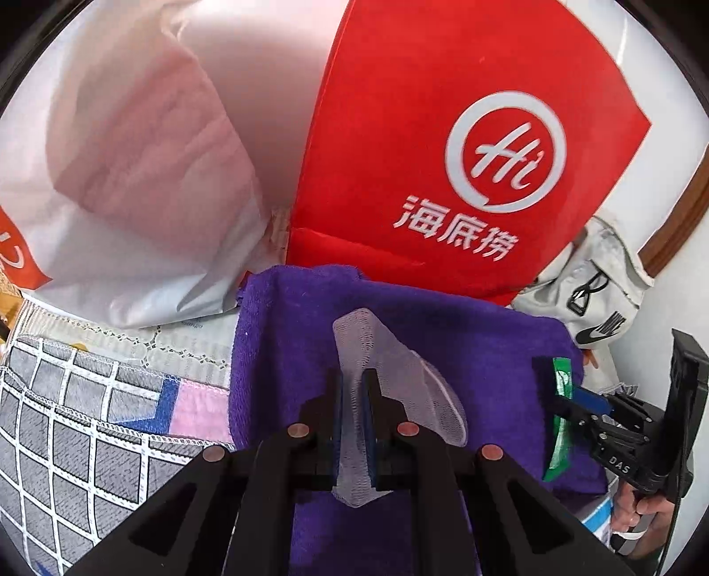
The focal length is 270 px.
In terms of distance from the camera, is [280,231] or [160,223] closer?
[160,223]

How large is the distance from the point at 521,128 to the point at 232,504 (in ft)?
0.689

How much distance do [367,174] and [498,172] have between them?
0.080 m

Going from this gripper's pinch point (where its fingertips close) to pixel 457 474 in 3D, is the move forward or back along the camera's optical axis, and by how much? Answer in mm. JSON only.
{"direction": "back", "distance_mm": 67}

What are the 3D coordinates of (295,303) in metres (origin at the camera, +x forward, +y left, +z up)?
(0.173, 0.035, 0.003)

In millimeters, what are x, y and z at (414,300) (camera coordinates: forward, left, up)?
(200, -47, 6)

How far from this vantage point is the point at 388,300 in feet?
0.636

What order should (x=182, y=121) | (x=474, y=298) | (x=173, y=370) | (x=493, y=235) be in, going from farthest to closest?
(x=474, y=298) → (x=493, y=235) → (x=173, y=370) → (x=182, y=121)

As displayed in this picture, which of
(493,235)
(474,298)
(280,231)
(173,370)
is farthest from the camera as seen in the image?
(474,298)

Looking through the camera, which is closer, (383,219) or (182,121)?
(182,121)

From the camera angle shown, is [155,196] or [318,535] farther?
[318,535]

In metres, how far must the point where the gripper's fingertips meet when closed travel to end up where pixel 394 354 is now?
0.025

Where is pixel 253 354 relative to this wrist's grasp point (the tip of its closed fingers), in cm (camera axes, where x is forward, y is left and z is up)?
(1.0, 5.2, 1.0)

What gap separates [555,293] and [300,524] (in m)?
0.326

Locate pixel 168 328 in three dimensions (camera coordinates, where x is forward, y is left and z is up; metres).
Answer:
(0.161, 0.128, -0.014)

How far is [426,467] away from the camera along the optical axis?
2.43 inches

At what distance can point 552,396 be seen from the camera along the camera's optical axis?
0.223 meters

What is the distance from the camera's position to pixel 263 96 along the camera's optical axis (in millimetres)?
172

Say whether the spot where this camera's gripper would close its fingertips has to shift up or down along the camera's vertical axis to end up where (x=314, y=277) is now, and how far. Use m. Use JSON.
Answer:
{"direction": "up", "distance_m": 0.055}

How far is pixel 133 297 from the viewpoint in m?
0.115

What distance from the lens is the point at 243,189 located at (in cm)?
14.3

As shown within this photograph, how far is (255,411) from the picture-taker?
0.414 feet

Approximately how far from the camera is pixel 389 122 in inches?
4.59

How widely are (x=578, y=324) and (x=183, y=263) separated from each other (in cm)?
39.8

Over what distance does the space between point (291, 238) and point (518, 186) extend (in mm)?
162

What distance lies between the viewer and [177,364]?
15.0 cm

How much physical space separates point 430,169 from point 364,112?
1.97 inches
